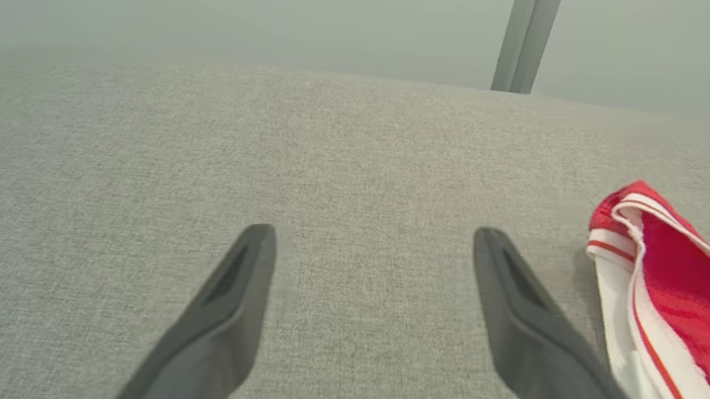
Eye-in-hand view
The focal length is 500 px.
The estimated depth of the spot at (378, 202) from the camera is 0.284 m.
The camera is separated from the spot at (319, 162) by 0.312 m.
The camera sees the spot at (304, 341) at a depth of 0.206 m.
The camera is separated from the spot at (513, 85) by 0.799 m.
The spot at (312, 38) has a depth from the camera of 0.753 m.
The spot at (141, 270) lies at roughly 0.227 m from the camera.
